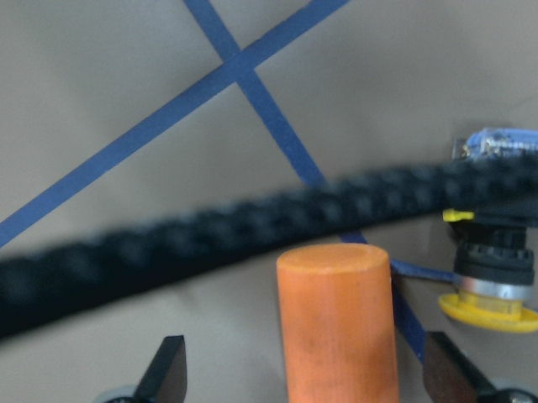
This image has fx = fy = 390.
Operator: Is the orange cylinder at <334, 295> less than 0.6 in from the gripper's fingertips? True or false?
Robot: False
